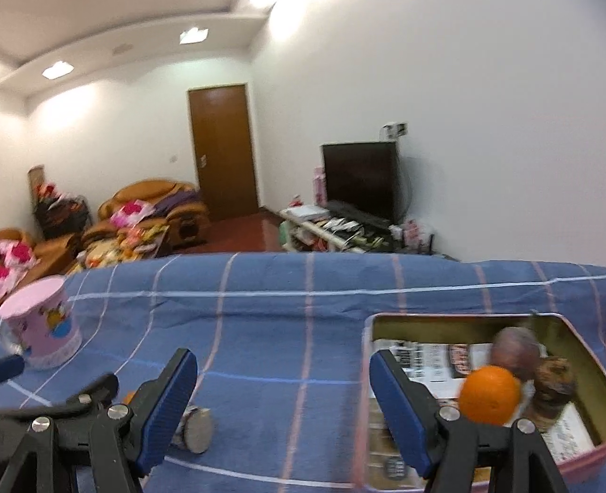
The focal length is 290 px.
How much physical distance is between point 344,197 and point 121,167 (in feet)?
10.95

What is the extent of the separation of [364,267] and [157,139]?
13.916ft

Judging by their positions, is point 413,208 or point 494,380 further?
point 413,208

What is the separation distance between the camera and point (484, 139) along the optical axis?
39.49 inches

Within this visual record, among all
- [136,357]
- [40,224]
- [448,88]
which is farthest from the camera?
[40,224]

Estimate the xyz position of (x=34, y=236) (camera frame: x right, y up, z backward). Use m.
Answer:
(-3.494, 0.261, -2.580)

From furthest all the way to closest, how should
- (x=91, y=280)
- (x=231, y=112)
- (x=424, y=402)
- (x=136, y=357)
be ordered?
(x=231, y=112)
(x=91, y=280)
(x=136, y=357)
(x=424, y=402)

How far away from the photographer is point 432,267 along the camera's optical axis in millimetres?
275

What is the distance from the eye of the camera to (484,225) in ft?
3.62

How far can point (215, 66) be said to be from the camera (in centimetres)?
365.1

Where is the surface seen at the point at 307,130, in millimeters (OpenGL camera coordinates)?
(60, 1099, -2585)

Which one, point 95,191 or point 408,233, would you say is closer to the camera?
point 408,233

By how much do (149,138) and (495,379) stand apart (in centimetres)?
443.0

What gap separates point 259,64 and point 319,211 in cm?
271.9

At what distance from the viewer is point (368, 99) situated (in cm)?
168.2

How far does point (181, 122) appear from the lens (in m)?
3.69

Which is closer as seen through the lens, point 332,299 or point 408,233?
point 332,299

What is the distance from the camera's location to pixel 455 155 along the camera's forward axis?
1.18 m

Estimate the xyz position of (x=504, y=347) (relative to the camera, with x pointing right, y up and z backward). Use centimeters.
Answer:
(16.0, -7.3, -17.6)

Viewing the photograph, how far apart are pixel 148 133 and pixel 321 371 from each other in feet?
14.21

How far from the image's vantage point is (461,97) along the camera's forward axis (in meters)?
1.05

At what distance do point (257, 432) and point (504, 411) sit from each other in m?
0.17

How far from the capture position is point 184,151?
381.3 cm
